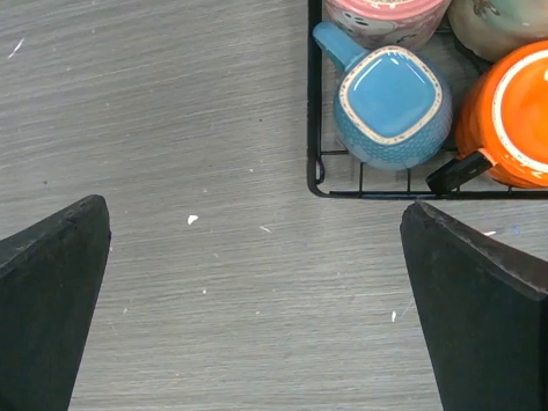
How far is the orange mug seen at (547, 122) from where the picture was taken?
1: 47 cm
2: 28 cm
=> 2
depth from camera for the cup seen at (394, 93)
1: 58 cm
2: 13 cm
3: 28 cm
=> 3
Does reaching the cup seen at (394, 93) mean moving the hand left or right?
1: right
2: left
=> 1
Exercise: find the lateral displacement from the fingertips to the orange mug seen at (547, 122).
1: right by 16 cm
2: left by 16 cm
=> 1
